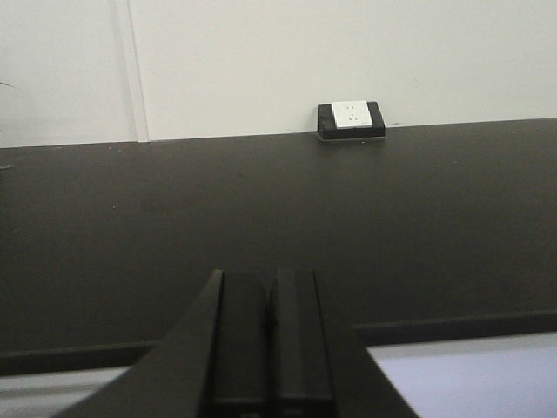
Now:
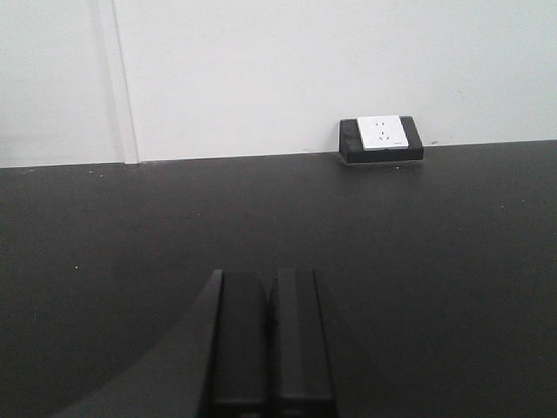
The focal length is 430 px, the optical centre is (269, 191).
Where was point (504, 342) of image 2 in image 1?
[417, 237]
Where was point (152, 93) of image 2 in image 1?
[161, 82]
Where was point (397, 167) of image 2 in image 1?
[363, 142]
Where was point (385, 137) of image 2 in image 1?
[354, 118]
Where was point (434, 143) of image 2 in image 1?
[396, 124]
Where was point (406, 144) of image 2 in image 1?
[370, 124]
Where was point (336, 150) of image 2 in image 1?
[314, 130]
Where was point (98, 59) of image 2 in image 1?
[116, 54]
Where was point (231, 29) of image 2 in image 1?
[226, 29]
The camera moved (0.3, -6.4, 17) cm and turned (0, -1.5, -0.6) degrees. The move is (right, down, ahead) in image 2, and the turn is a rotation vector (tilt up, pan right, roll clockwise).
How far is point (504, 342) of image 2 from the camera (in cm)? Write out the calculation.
Same point in image 1: (417, 237)
Lens distortion: small
With the camera's turn undone = (417, 237) rotated by (0, 1.5, 0.6) degrees = (429, 239)
Shift in y = 239 − 342 = -103 px
Pixels from centre = 239 − 191 = 48 px
Depth = (focal length × move down − pixels from centre × move ahead) ÷ shift = (430 × (-6.4) − 48 × 17) ÷ (-103) = (-2752 − 816) ÷ (-103) = -3568 ÷ (-103) = 34.6 cm
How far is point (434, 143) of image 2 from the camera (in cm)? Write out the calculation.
Same point in image 1: (396, 124)
Lens distortion: small
With the camera's turn undone = (396, 124) rotated by (0, 1.5, 0.6) degrees = (409, 125)
Shift in x = 409 − 434 = -25 px
Pixels from centre = 409 − 269 = 140 px
Depth = (focal length × move right − pixels from centre × move ahead) ÷ shift = (430 × 0.3 − 140 × 17) ÷ (-25) = (129 − 2380) ÷ (-25) = -2251 ÷ (-25) = 90.0 cm
